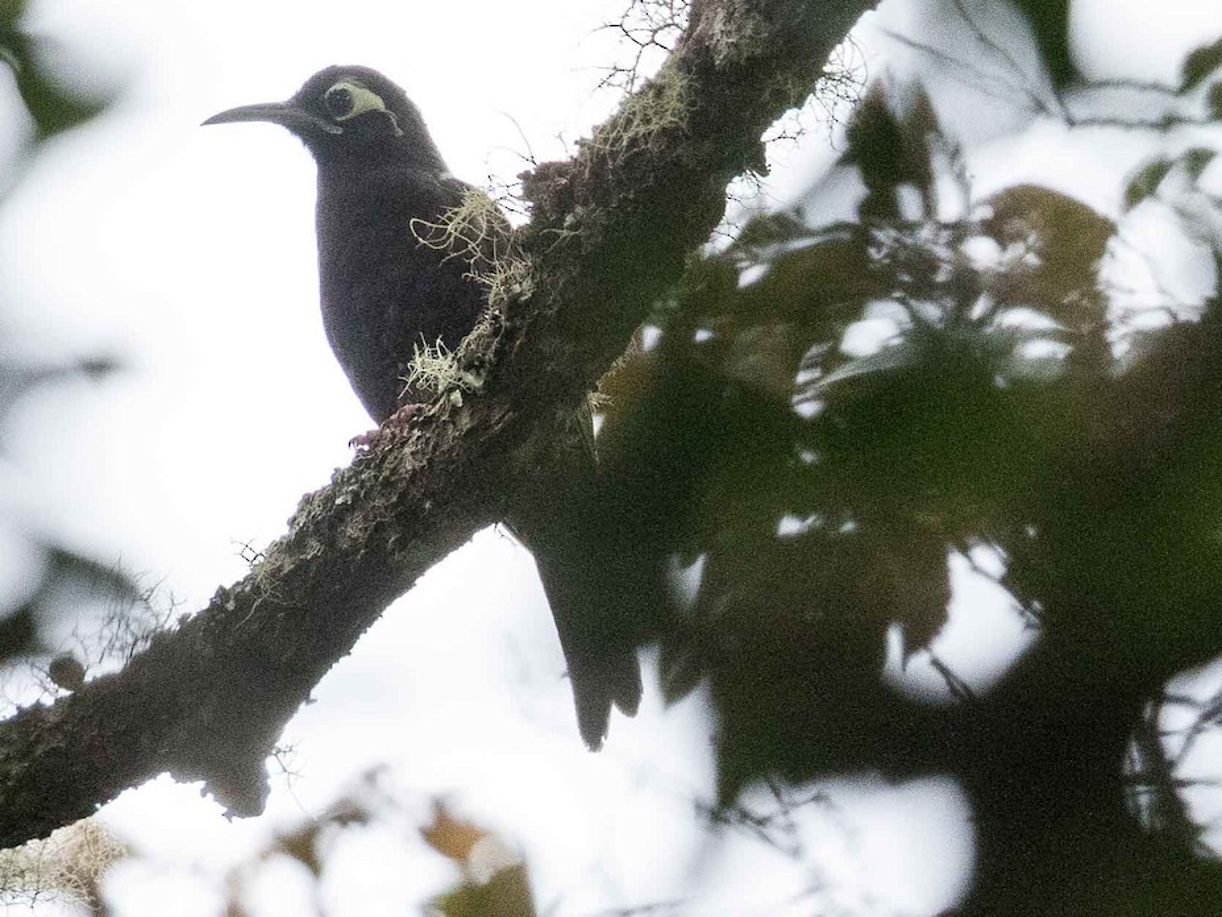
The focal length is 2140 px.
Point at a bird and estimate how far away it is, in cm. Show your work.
Location: (431, 307)
Edges: (312, 75), (635, 710)
Apparent size = √((635 − 312)² + (710 − 75)²) = 712 px
Real size ≈ 22.0 cm
Depth = focal length × real size ÷ apparent size = 2140 × 22.0 ÷ 712 = 66.1 cm
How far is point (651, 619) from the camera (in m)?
0.343
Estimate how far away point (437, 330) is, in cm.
64.8
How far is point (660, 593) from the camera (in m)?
0.343
